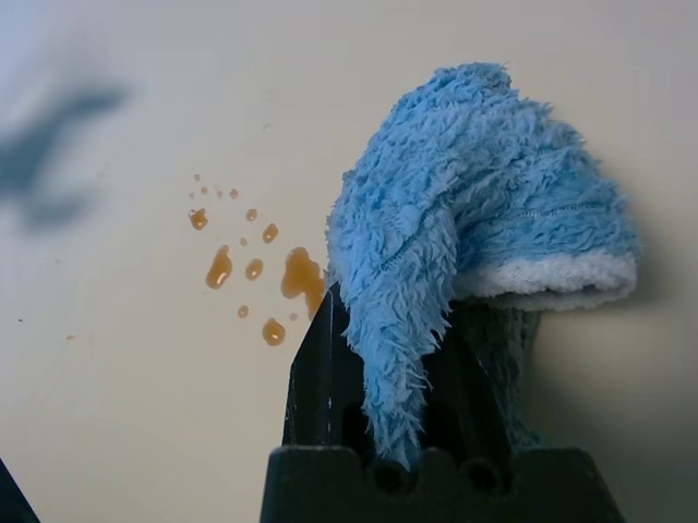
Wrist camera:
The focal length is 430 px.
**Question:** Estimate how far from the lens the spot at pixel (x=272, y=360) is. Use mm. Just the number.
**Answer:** 154

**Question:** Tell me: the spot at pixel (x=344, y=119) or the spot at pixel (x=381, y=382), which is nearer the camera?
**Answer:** spot at pixel (x=381, y=382)

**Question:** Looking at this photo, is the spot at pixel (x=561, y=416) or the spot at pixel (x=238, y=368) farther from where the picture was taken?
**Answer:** spot at pixel (x=238, y=368)

